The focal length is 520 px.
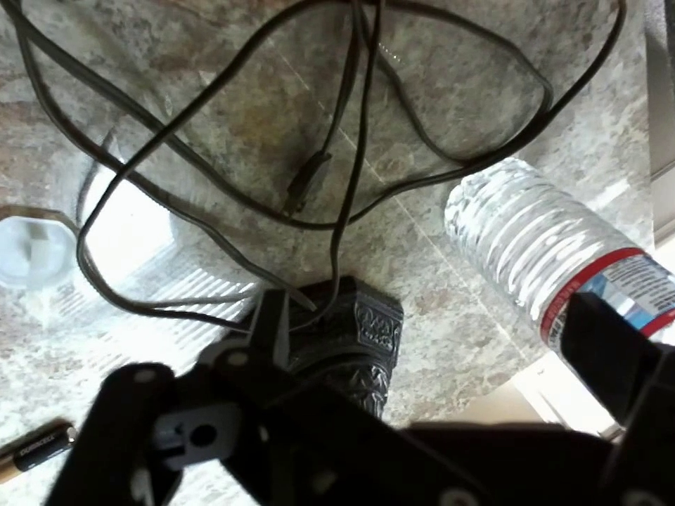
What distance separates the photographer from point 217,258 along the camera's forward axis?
0.271 m

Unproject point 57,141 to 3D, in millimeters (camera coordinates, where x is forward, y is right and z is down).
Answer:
(204, -112, -45)

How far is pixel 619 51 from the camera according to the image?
0.280m

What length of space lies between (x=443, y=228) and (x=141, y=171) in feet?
0.592

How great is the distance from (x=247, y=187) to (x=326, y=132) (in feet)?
0.154

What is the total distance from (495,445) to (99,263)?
21.1 cm

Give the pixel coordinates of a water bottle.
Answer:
(528,225)

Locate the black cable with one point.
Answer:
(484, 161)

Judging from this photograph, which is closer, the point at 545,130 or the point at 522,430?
the point at 522,430

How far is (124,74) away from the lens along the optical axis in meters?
0.198

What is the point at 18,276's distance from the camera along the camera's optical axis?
234 millimetres

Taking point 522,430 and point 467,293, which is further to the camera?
point 467,293

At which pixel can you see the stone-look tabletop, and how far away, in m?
[268, 119], 0.232 m

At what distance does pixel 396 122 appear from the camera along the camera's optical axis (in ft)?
0.847

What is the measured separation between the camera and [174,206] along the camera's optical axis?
0.792ft

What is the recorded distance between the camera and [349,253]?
30.4 centimetres

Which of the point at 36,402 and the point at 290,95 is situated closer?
the point at 290,95

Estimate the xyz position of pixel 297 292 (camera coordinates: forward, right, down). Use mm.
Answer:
(289, -23, 22)

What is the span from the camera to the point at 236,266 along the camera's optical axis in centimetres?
28.0

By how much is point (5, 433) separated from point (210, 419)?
252 millimetres
